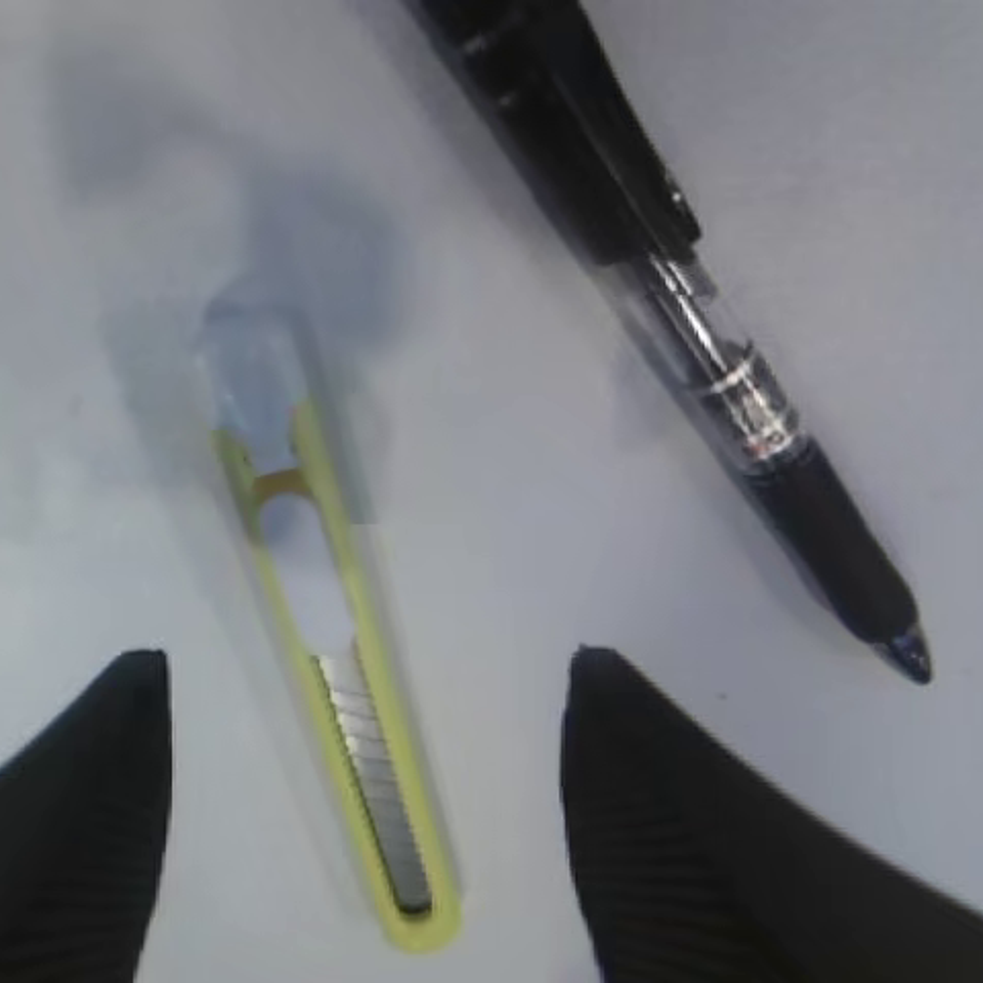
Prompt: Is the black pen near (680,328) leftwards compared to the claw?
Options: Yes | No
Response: No

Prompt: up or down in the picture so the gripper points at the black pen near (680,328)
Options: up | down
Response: up

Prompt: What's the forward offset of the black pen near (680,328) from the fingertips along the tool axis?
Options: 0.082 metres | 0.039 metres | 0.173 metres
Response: 0.039 metres

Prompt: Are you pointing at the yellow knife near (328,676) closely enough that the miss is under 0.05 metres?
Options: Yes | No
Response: Yes

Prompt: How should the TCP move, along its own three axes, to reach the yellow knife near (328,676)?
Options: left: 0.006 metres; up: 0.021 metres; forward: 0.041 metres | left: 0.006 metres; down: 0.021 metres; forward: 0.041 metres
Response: left: 0.006 metres; down: 0.021 metres; forward: 0.041 metres

